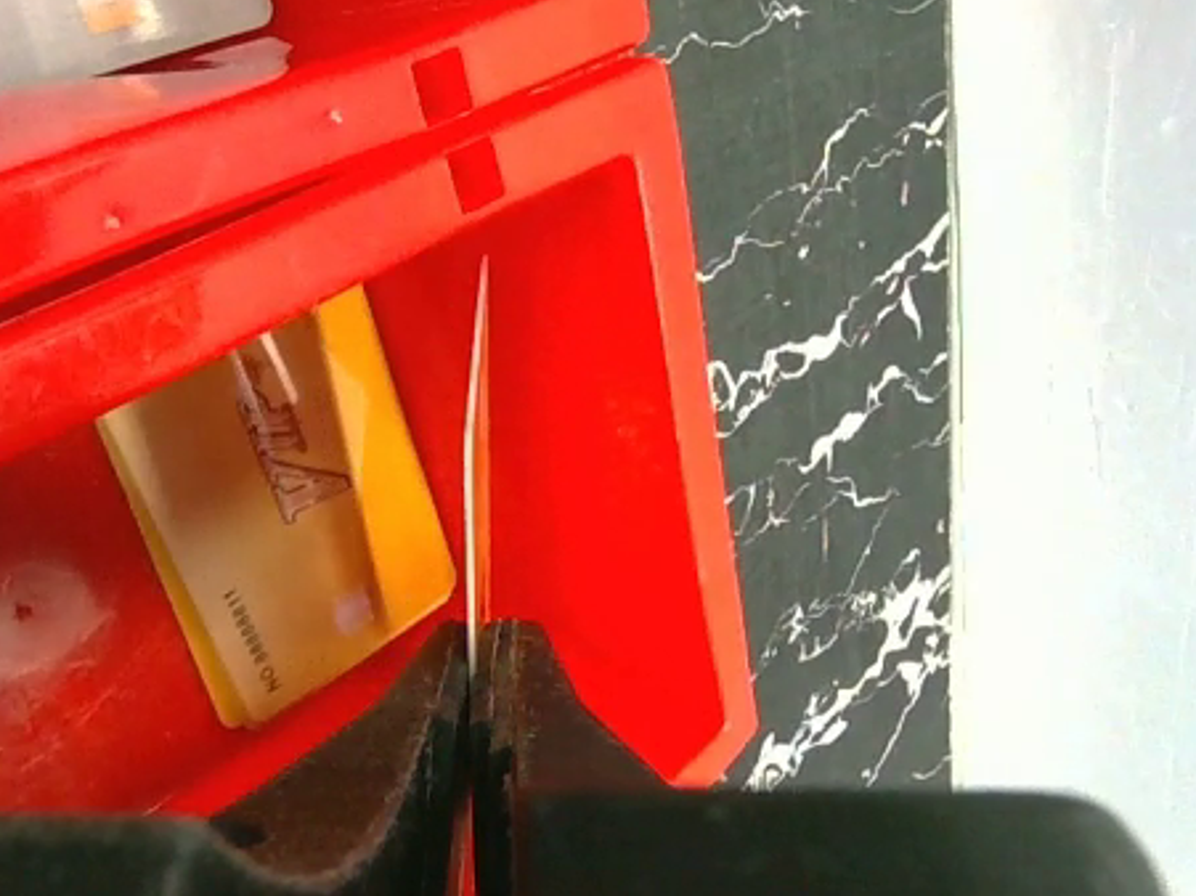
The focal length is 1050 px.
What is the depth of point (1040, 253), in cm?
35.5
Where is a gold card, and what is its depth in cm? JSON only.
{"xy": [271, 470], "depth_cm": 19.2}
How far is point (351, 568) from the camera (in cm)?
20.9
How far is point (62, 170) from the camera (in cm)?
8.9
